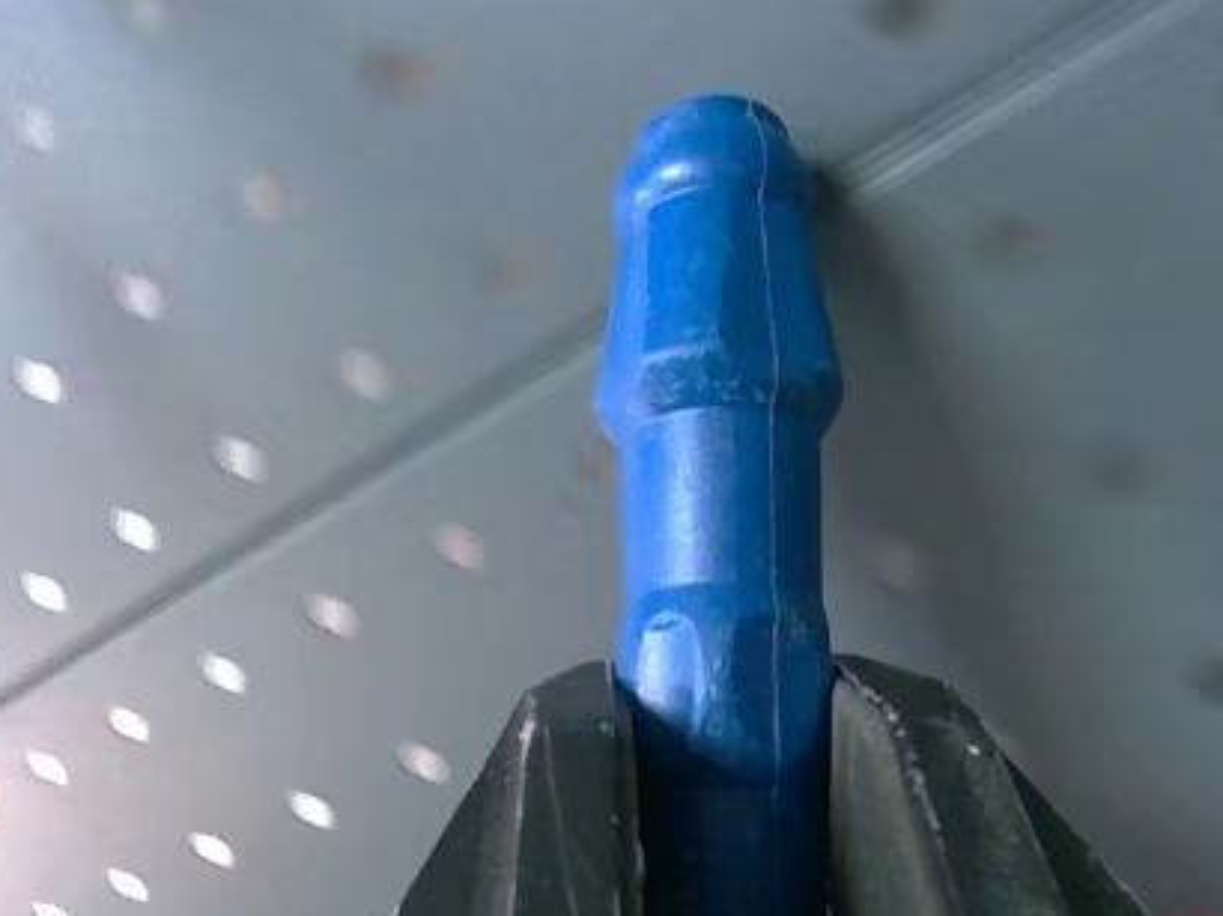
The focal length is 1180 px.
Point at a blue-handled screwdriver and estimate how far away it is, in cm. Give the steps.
Pixel: (720, 472)
Edges: (618, 682), (830, 680)
Size in pixels = √((830 - 618)² + (682 - 680)²) = 212 px
Physical size ≈ 1.7 cm
Distance = focal length · physical size / size in pixels = 1180 · 1.7 / 212 = 9.5 cm
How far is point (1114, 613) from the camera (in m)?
0.120
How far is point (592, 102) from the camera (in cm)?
12.2
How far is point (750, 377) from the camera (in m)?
0.095
